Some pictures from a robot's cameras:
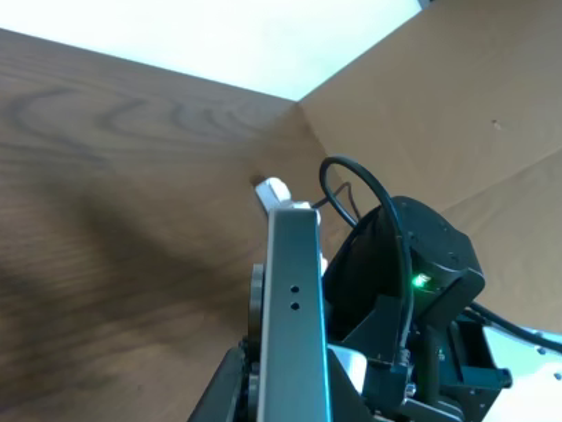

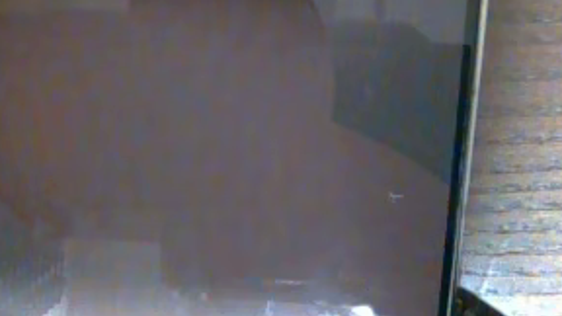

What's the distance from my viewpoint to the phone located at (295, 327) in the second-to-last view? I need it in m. 0.078 m
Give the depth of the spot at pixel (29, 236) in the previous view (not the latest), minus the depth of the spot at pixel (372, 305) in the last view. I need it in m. 0.265 m
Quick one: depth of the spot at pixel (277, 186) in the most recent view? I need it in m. 0.089 m
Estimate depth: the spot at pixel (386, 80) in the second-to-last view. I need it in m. 1.028 m
